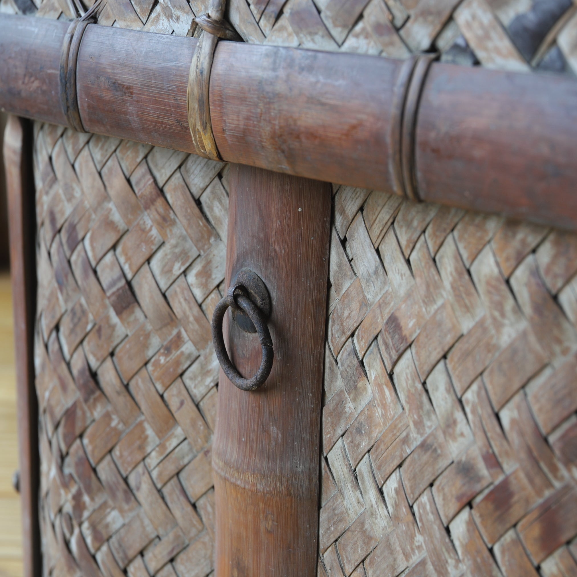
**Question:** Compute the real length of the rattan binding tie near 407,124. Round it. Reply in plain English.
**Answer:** 5cm.

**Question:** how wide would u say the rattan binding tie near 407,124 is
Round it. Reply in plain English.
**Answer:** 1cm wide.

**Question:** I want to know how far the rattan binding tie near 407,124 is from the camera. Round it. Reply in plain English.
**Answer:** It's about 38cm away.

